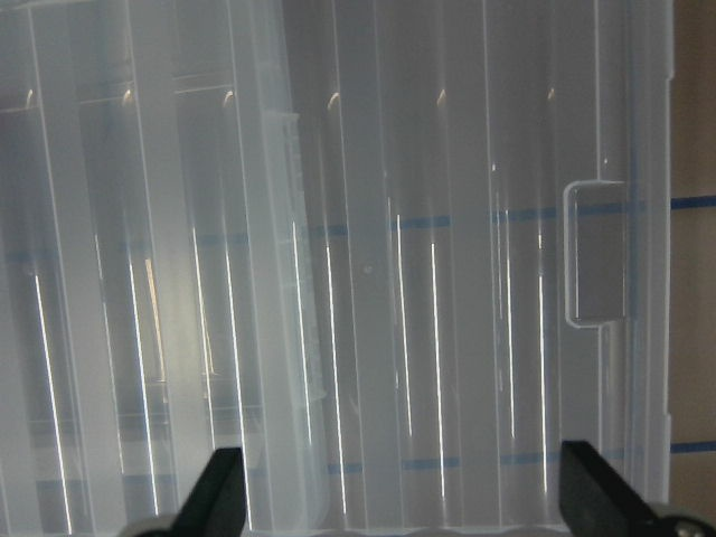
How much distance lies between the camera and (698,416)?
50.6cm

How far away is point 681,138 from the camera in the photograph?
47.3cm

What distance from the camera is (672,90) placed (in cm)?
47.4

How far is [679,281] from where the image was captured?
0.49 metres

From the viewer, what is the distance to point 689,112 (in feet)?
1.54

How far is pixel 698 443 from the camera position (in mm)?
510

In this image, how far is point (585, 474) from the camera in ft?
0.42

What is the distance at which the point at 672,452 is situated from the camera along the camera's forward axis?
0.51 metres

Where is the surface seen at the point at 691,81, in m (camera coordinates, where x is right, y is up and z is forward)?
(0.300, 0.171, 0.467)

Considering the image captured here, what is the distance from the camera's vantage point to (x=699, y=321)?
0.49 meters
